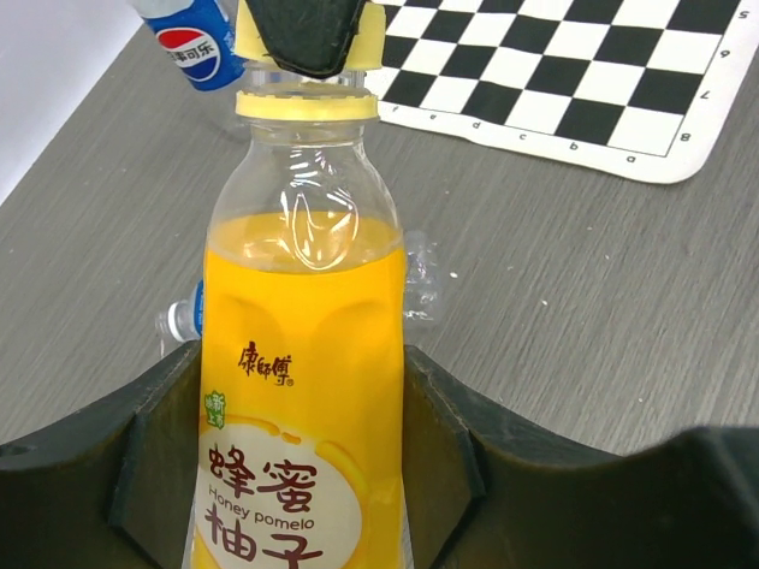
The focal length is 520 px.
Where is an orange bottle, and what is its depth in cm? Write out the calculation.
Position in the image: (302, 362)
Endpoints: (206, 316), (402, 316)
Apparent size = 402 − 206 = 196 px
Physical size ≈ 4.5 cm
Depth = focal length × physical size / apparent size = 520 × 4.5 / 196 = 11.9 cm
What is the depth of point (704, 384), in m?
0.287
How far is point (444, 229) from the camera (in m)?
0.385
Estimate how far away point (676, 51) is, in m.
0.375
